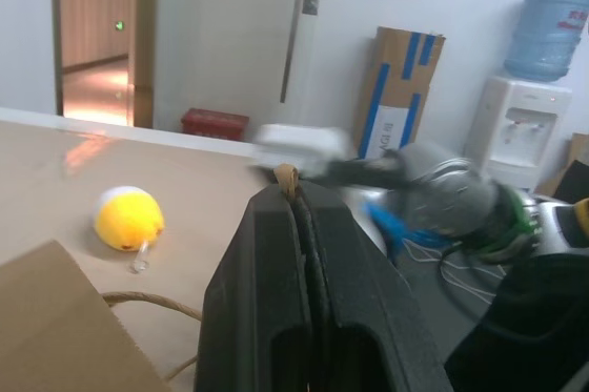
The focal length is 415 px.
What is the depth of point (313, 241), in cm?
6.9
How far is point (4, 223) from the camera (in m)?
0.446
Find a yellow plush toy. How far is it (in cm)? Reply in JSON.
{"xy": [128, 219], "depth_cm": 40.9}
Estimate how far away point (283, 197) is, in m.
0.085
